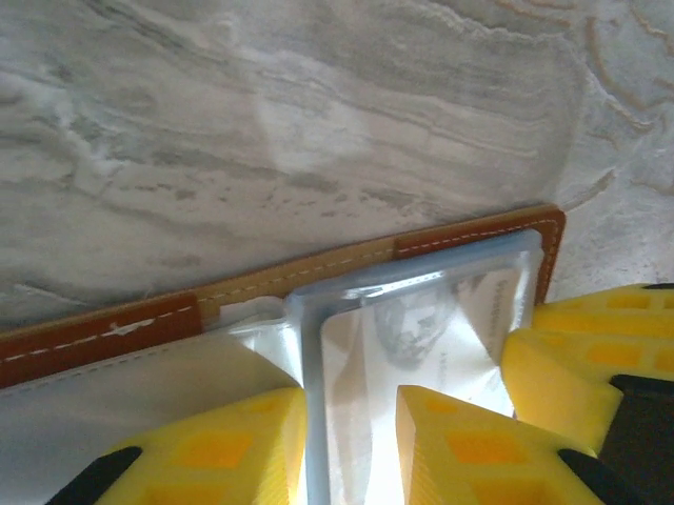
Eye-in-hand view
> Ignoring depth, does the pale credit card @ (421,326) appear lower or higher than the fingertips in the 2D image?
The pale credit card @ (421,326) is higher in the 2D image.
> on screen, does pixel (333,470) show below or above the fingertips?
In the shot, pixel (333,470) is below the fingertips.
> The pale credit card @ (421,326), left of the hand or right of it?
I'd say right.
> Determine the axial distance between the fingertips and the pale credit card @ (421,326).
12 mm.
